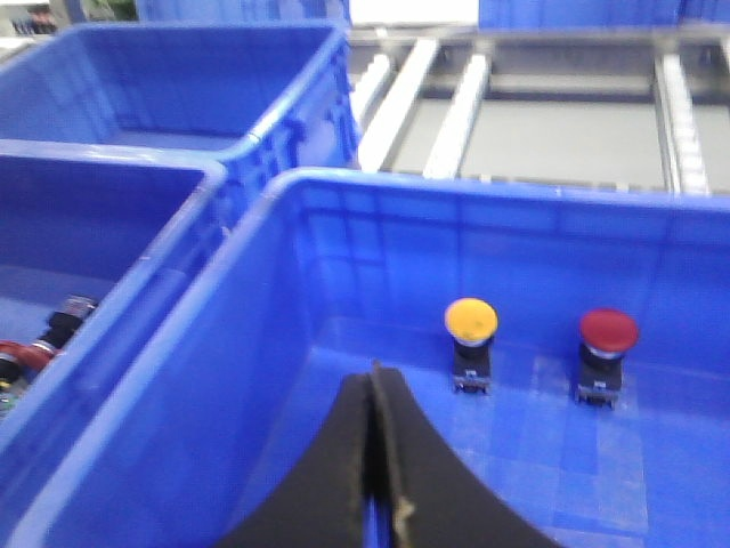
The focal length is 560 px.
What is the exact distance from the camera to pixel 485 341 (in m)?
0.393

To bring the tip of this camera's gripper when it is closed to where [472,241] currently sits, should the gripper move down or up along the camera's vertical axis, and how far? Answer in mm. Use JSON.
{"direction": "up", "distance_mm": 47}

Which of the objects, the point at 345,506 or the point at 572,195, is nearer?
the point at 345,506

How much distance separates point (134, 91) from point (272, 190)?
1.663 ft

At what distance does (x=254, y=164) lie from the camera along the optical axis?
1.539 ft

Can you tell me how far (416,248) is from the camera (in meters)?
0.425

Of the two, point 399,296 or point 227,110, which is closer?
point 399,296

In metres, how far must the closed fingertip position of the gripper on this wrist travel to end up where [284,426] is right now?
0.339

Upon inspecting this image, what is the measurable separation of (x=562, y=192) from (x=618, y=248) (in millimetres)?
55

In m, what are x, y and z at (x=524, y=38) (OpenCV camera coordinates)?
(0.224, -0.324, 0.815)

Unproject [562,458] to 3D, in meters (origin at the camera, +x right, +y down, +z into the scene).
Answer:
(0.133, 0.135, 0.387)

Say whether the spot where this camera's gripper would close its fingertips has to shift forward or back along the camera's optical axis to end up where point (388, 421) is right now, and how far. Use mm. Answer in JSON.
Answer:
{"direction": "back", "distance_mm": 26}

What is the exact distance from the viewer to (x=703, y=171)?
23.31 inches

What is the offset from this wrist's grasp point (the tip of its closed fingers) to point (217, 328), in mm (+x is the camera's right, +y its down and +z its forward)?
(-95, 9, 228)

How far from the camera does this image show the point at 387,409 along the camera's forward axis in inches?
3.75

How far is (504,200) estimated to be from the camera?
1.217 ft

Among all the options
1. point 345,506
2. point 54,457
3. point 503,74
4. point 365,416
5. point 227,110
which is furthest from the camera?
point 503,74

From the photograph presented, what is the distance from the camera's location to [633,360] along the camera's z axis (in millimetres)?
431

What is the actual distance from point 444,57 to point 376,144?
0.288 meters

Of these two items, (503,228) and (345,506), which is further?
(503,228)

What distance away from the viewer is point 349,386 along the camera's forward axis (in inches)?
4.20

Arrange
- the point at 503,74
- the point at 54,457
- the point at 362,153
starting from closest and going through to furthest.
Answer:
the point at 54,457 → the point at 362,153 → the point at 503,74

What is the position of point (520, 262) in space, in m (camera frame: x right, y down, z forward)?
(0.109, 0.000, 0.403)

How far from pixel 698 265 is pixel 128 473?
35.6 cm

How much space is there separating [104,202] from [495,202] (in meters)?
0.340

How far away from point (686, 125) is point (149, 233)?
61.5cm

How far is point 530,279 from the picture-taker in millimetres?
411
